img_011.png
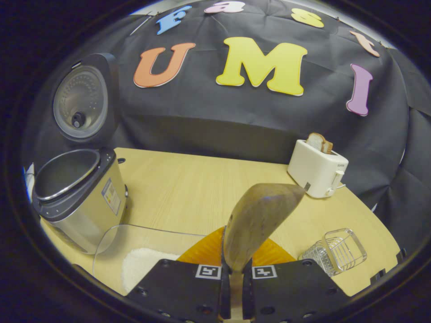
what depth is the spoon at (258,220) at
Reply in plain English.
The distance between the camera and the spoon at (258,220) comes out to 7.1cm.
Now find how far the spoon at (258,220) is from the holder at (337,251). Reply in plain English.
In the real scene, the holder at (337,251) and the spoon at (258,220) are separated by 32.5cm, point to point.
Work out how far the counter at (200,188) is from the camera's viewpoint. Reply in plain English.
The estimated depth of the counter at (200,188) from the camera is 42.7cm.
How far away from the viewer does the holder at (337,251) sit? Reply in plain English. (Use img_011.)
The z-distance from the camera to the holder at (337,251) is 18.1cm.
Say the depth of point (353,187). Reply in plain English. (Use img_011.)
The distance between the camera and point (353,187) comes out to 52.8cm.
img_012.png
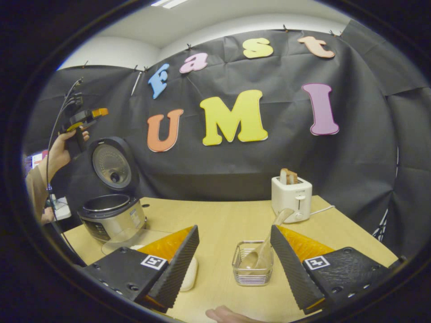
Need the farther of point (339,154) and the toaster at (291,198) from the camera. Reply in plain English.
From the camera's viewpoint, the farther of point (339,154) and the toaster at (291,198) is point (339,154).
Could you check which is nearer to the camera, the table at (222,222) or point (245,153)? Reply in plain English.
The nearer to the camera, of the table at (222,222) and point (245,153), is the table at (222,222).
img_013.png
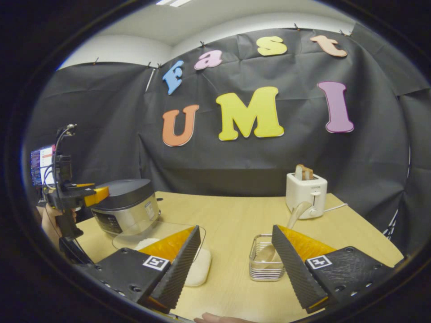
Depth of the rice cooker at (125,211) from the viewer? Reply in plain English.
Relative to the camera, the rice cooker at (125,211) sits at a depth of 35.2cm.
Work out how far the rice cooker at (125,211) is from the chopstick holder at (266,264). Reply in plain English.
The estimated distance from the chopstick holder at (266,264) to the rice cooker at (125,211) is 39.5cm.
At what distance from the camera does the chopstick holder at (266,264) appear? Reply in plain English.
The image puts the chopstick holder at (266,264) at a depth of 19.8cm.
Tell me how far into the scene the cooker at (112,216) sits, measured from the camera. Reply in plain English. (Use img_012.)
Seen from the camera, the cooker at (112,216) lies at a depth of 32.1cm.
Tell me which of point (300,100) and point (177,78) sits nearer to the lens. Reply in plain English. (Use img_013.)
Of the two, point (300,100) and point (177,78), the one nearest the camera is point (300,100).
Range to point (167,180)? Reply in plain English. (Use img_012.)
Along the camera's viewing axis, point (167,180) is 94.6cm out.
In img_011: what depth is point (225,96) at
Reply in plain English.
The image puts point (225,96) at a depth of 57.3cm.
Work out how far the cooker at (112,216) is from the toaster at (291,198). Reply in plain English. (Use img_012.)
The cooker at (112,216) and the toaster at (291,198) are 57.3cm apart.
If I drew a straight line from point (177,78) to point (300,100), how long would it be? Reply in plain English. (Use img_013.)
From point (177,78) to point (300,100) it is 97.0cm.
